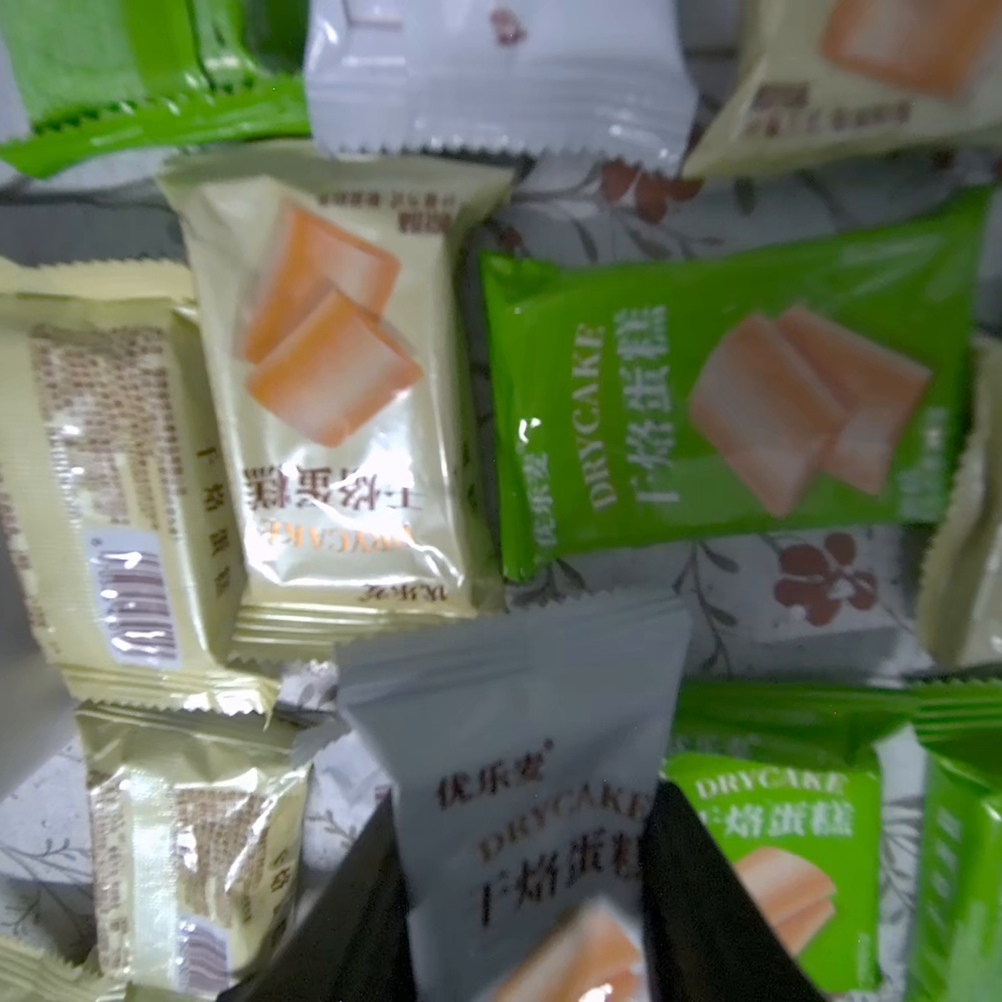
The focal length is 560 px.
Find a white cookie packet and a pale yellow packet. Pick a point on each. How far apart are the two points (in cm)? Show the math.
White cookie packet: pixel (533, 78), depth ≈ 7.5 cm
Pale yellow packet: pixel (77, 346), depth ≈ 9.1 cm
Gap across the image ≈ 8.0 cm
Depth gap = 9.1 - 7.5 = 1.6 cm
Total distance = √(gap across the image² + depth gap²) = √(8.0² + 1.6²) = 8.2 cm
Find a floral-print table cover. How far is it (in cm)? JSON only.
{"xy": [801, 599], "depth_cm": 11.0}
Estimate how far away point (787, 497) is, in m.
0.089
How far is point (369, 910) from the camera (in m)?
0.066
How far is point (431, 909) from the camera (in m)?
0.069
